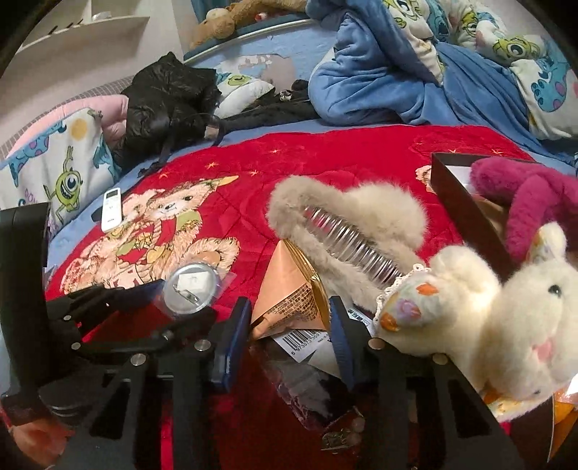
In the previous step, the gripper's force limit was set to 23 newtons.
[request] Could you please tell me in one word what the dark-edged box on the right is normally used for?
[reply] Storage
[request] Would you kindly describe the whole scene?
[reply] A black gripper reaches towards an orange, pyramid-shaped packet lying among several items on red patterned fabric. A beige furry item sits just behind it, and a box with soft toys is on the right. Blue fabric, printed pillows and a black bag-like bundle are in the background.
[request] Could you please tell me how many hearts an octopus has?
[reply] Three hearts
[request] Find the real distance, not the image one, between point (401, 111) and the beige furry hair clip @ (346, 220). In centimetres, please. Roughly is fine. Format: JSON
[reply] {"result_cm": 56}
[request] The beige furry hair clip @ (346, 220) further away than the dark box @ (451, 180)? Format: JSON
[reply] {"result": false}
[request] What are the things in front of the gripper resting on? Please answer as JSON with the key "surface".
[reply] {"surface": "red patterned blanket"}
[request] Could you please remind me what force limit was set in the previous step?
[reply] The force limit was set to 23 newtons.
